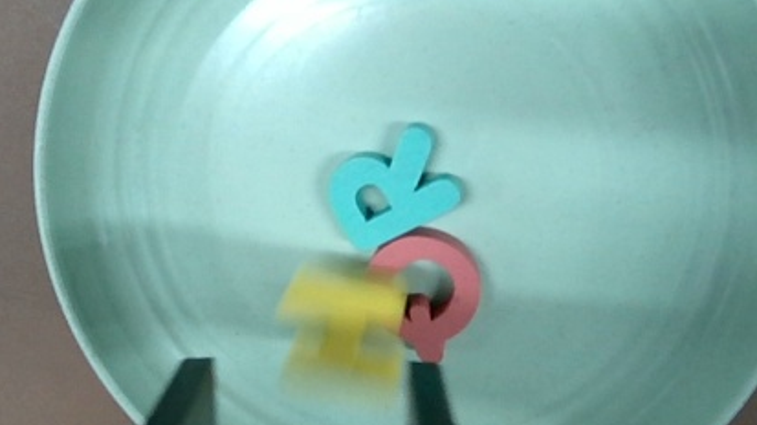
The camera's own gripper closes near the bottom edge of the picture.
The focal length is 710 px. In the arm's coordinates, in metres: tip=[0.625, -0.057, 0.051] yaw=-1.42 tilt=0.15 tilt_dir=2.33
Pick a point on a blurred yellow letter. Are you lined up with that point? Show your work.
Blurred yellow letter: at (345, 323)
Going straight down, the gripper lands at: (335, 346)
Offset right in the picture ≈ 0.003 m
Offset up in the picture ≈ 0.007 m
Picture right, in the arm's axes = (cos(yaw), sin(yaw)) = (cos(-1.42), sin(-1.42)) = (0.150, -0.989)
Picture up, in the arm's axes = (-sin(yaw), cos(yaw)) = (0.989, 0.150)
Move = offset right · picture right + offset up · picture up = 0.003 · (0.150, -0.989) + 0.007 · (0.989, 0.150) = (0.007, -0.002) m
Target = tip + move = (0.625, -0.057) + (0.007, -0.002) = (0.632, -0.059) m
Distance to move = √(0.007² + (-0.002)²) = 0.007 m
Lined up (within 0.02 m)? 0.007 < 0.02, so yes
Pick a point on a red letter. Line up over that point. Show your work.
Red letter: at (431, 292)
Going straight down, the gripper lands at: (335, 346)
Offset right in the picture ≈ 0.027 m
Offset up in the picture ≈ 0.014 m
Picture right, in the arm's axes = (cos(yaw), sin(yaw)) = (cos(-1.42), sin(-1.42)) = (0.150, -0.989)
Picture up, in the arm's axes = (-sin(yaw), cos(yaw)) = (0.989, 0.150)
Move = offset right · picture right + offset up · picture up = 0.027 · (0.150, -0.989) + 0.014 · (0.989, 0.150) = (0.018, -0.025) m
Target = tip + move = (0.625, -0.057) + (0.018, -0.025) = (0.643, -0.082) m
Distance to move = √(0.018² + (-0.025)²) = 0.031 m
Lined up before the move (within 0.02 m)? 0.031 ≥ 0.02, so no
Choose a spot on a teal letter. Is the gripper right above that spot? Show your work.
Teal letter: at (389, 191)
Going straight down, the gripper lands at: (335, 346)
Offset right in the picture ≈ 0.016 m
Offset up in the picture ≈ 0.045 m
Picture right, in the arm's axes = (cos(yaw), sin(yaw)) = (cos(-1.42), sin(-1.42)) = (0.150, -0.989)
Picture up, in the arm's axes = (-sin(yaw), cos(yaw)) = (0.989, 0.150)
Move = offset right · picture right + offset up · picture up = 0.016 · (0.150, -0.989) + 0.045 · (0.989, 0.150) = (0.047, -0.009) m
Target = tip + move = (0.625, -0.057) + (0.047, -0.009) = (0.672, -0.066) m
Distance to move = √(0.047² + (-0.009)²) = 0.048 m
Lined up (within 0.02 m)? 0.048 ≥ 0.02, so no
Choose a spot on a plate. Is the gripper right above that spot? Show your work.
Plate: at (587, 35)
Going straight down, the gripper lands at: (335, 346)
Offset right in the picture ≈ 0.069 m
Offset up in the picture ≈ 0.087 m
Picture right, in the arm's axes = (cos(yaw), sin(yaw)) = (cos(-1.42), sin(-1.42)) = (0.150, -0.989)
Picture up, in the arm's axes = (-sin(yaw), cos(yaw)) = (0.989, 0.150)
Move = offset right · picture right + offset up · picture up = 0.069 · (0.150, -0.989) + 0.087 · (0.989, 0.150) = (0.096, -0.055) m
Target = tip + move = (0.625, -0.057) + (0.096, -0.055) = (0.721, -0.112) m
Distance to move = √(0.096² + (-0.055)²) = 0.111 m
Lined up (within 0.02 m)? 0.111 ≥ 0.02, so no
